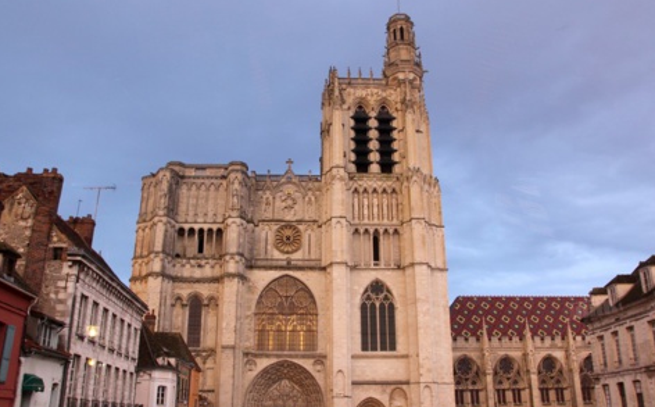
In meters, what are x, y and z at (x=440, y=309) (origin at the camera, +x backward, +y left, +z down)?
(-40.42, -7.68, 7.16)

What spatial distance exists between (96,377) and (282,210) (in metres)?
24.6

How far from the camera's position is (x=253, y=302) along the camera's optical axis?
4069cm

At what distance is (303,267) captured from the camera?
1638 inches

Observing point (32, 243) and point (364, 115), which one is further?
point (364, 115)

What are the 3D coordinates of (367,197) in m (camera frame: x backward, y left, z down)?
(-43.61, -2.88, -0.40)

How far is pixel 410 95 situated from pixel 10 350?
121 feet

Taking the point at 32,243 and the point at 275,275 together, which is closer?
the point at 32,243

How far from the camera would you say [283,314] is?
134 ft

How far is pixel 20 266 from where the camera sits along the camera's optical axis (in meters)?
18.7

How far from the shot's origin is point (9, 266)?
15.6m

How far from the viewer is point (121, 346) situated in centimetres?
2310

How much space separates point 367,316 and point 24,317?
92.0 ft

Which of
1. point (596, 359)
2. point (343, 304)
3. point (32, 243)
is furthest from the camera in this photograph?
point (343, 304)

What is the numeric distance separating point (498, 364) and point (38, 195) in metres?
39.5

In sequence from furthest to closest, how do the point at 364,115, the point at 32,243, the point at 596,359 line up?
the point at 364,115
the point at 596,359
the point at 32,243

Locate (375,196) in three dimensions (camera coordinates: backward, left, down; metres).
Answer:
(-43.74, -3.50, -0.50)

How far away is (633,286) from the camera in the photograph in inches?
1014

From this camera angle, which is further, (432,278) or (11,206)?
(432,278)

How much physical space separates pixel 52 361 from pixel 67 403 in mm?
1704

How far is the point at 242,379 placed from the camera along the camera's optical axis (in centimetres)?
3815

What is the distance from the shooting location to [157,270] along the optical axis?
128 feet

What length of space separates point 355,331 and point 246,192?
1243 cm
